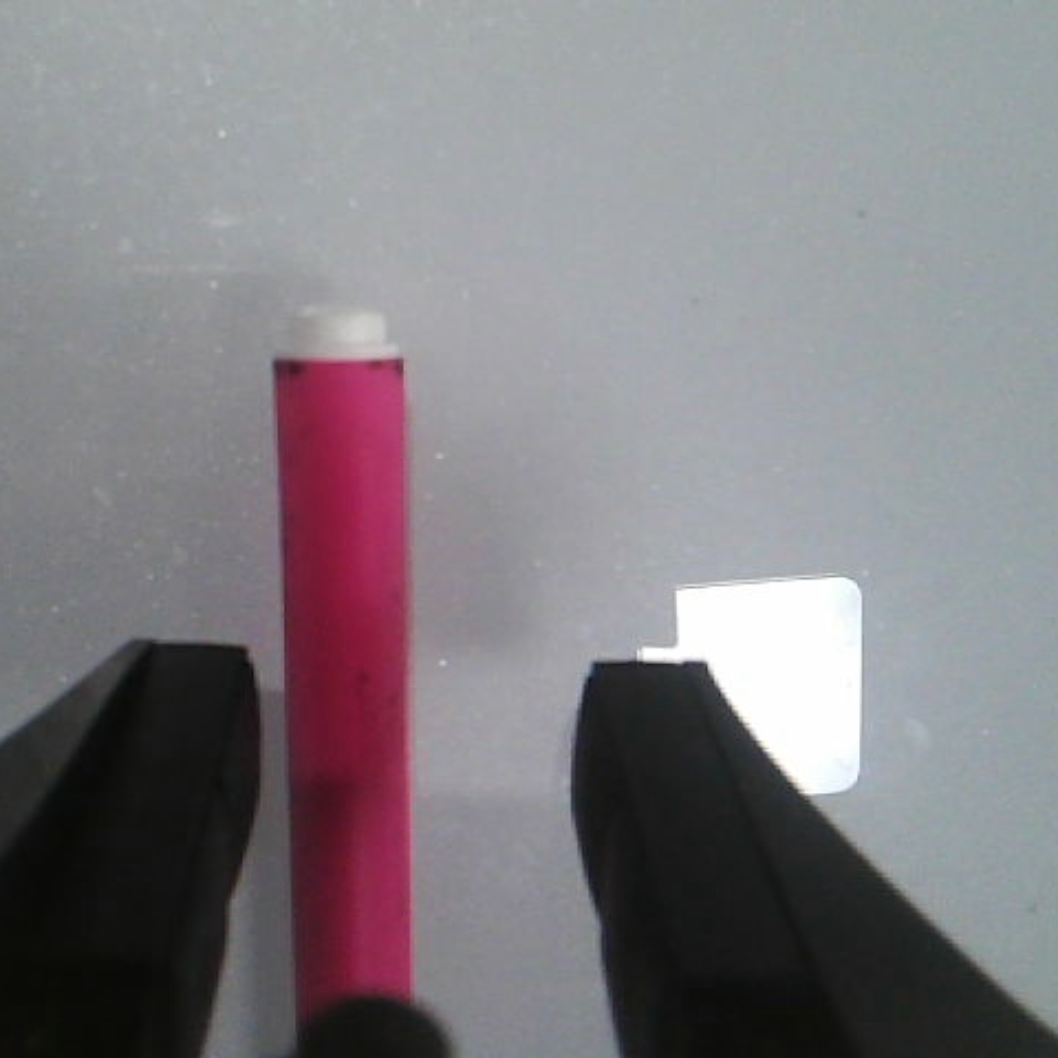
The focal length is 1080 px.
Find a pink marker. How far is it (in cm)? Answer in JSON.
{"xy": [338, 375], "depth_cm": 12.1}
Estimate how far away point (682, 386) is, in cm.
14.5
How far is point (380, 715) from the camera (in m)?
0.129
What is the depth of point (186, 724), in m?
0.099
